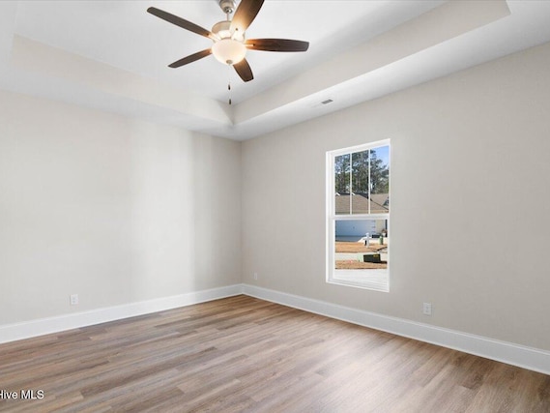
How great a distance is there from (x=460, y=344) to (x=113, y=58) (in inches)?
181

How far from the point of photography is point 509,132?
9.15 feet

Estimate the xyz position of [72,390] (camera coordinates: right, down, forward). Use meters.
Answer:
(-1.56, 1.41, 2.28)

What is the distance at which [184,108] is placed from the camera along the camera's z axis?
4061mm

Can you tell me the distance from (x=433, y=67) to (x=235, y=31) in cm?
195

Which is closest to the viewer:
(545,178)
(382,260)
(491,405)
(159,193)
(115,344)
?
(491,405)

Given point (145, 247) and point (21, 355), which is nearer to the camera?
point (21, 355)

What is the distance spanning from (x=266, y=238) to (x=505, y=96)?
3.53 meters

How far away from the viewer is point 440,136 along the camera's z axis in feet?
10.5

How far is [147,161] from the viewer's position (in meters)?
4.38

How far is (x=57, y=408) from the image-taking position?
205 centimetres

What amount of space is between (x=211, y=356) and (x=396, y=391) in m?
1.62

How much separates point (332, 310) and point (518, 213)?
7.66ft

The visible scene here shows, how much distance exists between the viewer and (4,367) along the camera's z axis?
8.69ft

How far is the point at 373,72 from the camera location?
305 centimetres

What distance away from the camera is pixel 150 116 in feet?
13.7

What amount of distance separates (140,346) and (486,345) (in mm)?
3342

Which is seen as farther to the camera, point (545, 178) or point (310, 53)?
point (310, 53)

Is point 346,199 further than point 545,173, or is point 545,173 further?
point 346,199

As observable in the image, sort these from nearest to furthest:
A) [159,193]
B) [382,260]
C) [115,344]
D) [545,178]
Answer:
[545,178] < [115,344] < [382,260] < [159,193]

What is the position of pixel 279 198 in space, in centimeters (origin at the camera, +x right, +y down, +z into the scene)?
(7, -12, 488)

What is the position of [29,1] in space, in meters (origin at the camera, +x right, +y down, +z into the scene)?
(-1.97, -1.64, 2.37)

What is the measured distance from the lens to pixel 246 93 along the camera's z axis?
424 centimetres
